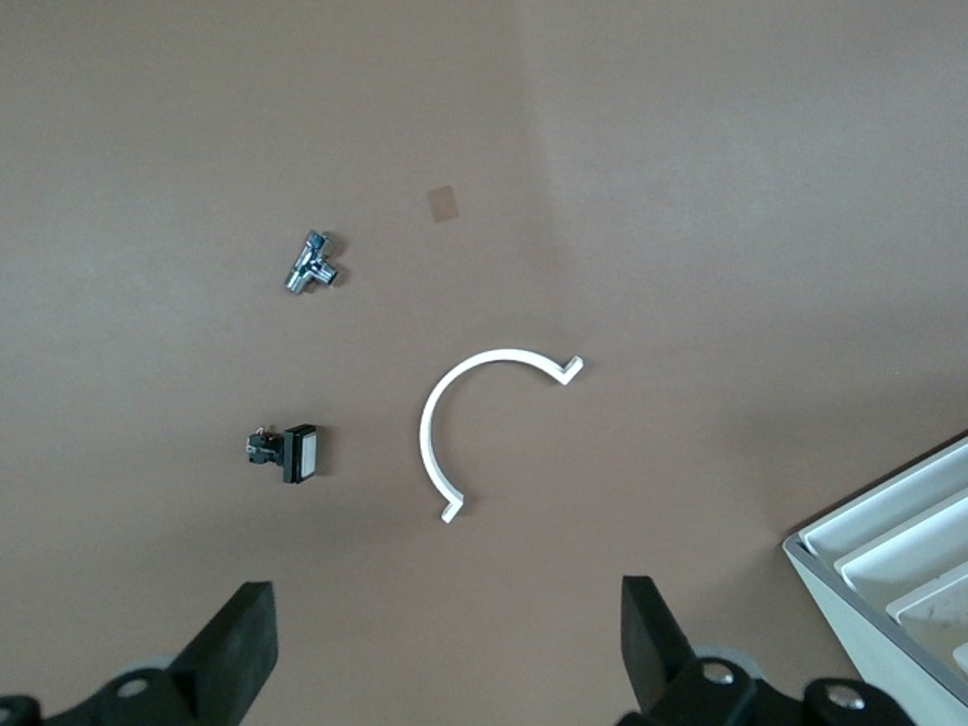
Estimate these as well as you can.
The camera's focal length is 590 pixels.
For alignment with the curved white clip, the direction of travel is right.
To line up on the curved white clip, the camera view shows the gripper should go up.
Depth-wise, along the approach, the curved white clip lies in front of the fingers by 379 millimeters.
